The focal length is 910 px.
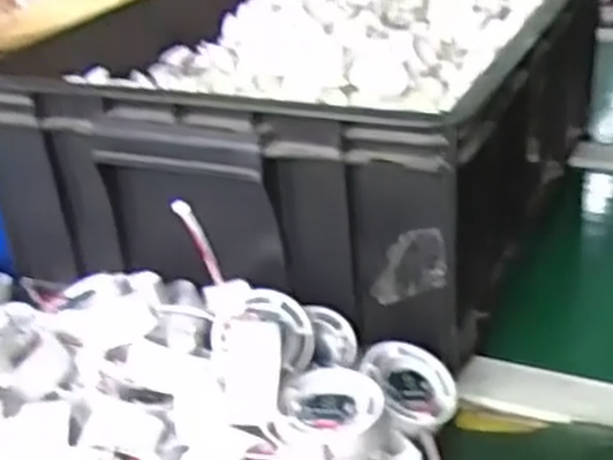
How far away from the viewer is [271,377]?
464 mm

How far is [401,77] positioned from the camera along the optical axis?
64.3 cm

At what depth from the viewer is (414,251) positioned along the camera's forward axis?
1.702 ft

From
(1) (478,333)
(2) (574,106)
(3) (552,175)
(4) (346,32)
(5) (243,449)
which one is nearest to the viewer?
(5) (243,449)

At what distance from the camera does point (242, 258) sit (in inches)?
22.30

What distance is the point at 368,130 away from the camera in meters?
0.486

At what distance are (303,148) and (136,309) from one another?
14.5 cm

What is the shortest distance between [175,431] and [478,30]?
1.373 ft

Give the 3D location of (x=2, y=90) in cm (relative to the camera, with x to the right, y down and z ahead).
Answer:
(-20.0, -9.2, 60.6)

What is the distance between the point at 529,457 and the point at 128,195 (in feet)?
0.962

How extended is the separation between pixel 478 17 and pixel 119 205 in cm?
33.3

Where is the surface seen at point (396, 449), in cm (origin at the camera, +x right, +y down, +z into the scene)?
(4.8, 11.5, 47.7)

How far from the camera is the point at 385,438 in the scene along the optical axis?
47.5 centimetres

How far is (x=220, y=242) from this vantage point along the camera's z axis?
56.9cm

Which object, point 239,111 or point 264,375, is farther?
point 239,111

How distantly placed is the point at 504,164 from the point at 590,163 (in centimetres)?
24.1

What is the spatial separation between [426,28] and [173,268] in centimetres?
30.0

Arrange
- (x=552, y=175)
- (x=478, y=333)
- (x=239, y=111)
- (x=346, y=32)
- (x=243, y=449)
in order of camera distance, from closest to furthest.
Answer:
(x=243, y=449) → (x=239, y=111) → (x=478, y=333) → (x=346, y=32) → (x=552, y=175)

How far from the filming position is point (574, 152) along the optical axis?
0.809 metres

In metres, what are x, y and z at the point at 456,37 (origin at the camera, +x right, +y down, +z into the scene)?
(0.122, -0.155, 0.731)

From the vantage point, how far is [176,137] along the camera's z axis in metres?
0.540

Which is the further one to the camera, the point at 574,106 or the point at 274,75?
the point at 574,106

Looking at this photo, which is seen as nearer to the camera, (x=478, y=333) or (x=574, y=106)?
(x=478, y=333)
